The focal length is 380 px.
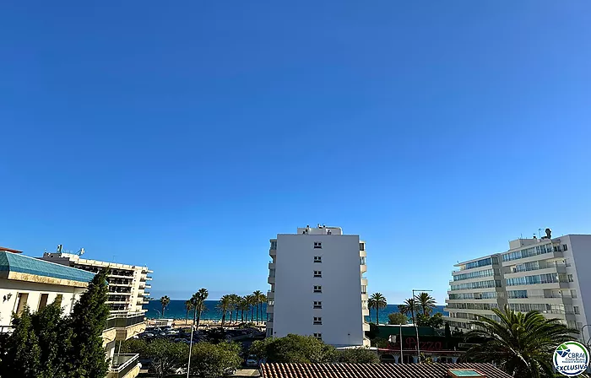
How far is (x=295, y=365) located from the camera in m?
18.7

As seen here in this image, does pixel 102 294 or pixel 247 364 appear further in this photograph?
pixel 247 364

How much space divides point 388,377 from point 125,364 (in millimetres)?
17404

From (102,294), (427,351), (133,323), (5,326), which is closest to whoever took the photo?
(5,326)

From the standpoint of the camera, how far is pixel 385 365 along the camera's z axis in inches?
776

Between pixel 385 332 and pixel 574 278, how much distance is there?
33.5m

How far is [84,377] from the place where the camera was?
610 inches

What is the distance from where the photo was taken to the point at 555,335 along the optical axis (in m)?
31.6

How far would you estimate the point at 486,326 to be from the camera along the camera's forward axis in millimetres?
31812

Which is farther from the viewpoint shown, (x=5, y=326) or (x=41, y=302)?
(x=41, y=302)

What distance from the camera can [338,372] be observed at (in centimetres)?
1845

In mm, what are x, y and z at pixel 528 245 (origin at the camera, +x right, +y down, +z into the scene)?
(42114, 10165, 68000)

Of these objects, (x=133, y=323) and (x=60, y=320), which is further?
(x=133, y=323)

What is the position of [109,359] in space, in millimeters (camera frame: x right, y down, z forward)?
(-8535, 7838, 17219)

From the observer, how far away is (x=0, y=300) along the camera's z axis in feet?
47.4

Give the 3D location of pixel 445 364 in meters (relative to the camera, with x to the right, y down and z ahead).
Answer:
(8.30, 9.70, 20.80)

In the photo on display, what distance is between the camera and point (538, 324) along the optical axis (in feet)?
97.6

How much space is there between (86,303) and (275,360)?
27.0m

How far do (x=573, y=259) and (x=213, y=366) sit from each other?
2150 inches

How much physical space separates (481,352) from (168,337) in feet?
212

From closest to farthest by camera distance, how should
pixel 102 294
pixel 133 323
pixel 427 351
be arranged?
pixel 102 294
pixel 133 323
pixel 427 351

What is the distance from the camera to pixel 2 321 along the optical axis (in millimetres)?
14844

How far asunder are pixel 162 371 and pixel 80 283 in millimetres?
23748
